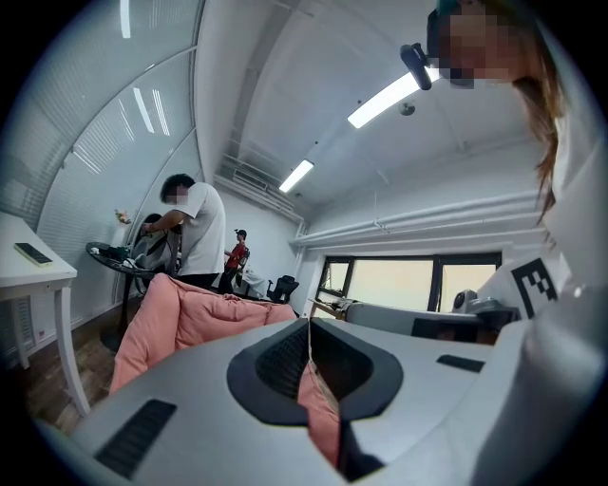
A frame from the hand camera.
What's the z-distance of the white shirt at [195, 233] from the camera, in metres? Estimated at 0.83 m.
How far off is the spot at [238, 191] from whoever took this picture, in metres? 3.41 m, roughly.
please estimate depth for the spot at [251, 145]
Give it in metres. Estimated at 2.66 m.
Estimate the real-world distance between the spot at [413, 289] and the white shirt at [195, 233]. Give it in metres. It comes to 2.61 m.
